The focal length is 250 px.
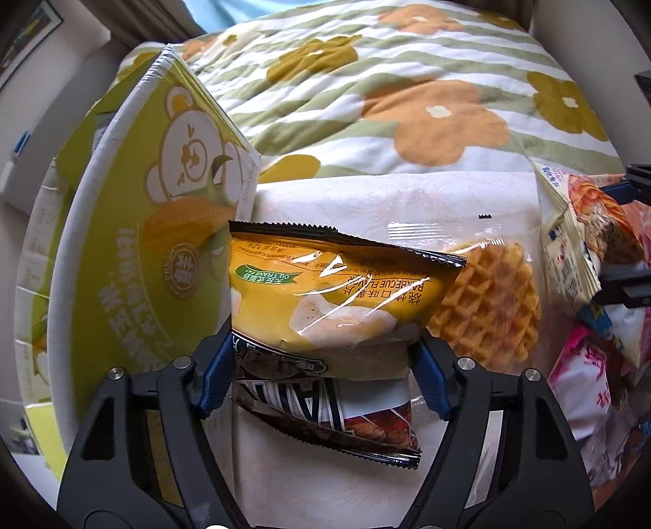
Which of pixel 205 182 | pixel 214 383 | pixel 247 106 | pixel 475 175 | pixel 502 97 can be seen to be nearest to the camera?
pixel 214 383

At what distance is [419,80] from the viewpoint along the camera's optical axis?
0.423 metres

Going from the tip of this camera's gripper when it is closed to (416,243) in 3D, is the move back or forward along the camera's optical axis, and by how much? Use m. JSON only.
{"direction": "forward", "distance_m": 0.024}

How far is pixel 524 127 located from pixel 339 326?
55.7 cm

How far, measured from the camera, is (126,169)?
0.070 m

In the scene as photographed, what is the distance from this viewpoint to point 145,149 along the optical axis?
3.08 inches

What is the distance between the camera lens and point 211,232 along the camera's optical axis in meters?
0.132

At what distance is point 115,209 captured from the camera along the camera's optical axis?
0.067 m

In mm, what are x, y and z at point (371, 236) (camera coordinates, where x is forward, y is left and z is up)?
(163, -30, 9)

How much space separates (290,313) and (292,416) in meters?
0.047

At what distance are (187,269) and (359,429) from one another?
10.7cm

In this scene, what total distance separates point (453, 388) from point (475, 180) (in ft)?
0.527

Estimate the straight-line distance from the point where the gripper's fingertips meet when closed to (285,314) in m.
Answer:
0.051

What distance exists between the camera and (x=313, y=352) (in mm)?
79

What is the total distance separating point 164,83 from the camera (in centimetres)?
7.9

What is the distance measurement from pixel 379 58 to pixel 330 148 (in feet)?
1.101

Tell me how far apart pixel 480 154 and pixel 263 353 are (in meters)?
0.435

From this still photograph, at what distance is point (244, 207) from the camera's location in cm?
16.9

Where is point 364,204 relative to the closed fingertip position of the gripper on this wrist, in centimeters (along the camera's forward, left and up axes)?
(4.3, -2.7, 6.6)

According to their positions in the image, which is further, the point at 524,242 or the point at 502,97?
the point at 502,97

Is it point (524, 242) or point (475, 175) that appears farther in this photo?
point (475, 175)

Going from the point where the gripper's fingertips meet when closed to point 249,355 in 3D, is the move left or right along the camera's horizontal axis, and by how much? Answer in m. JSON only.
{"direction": "left", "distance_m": 0.029}

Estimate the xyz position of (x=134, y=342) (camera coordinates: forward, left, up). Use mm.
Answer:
(74, 78, -38)

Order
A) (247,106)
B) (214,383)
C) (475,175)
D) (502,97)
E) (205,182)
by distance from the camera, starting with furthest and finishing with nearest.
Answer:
(247,106) > (502,97) > (475,175) > (205,182) > (214,383)

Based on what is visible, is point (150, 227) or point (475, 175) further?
point (475, 175)

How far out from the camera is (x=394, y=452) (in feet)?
0.253

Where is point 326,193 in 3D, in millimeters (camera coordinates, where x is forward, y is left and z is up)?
(186, 0, 42)
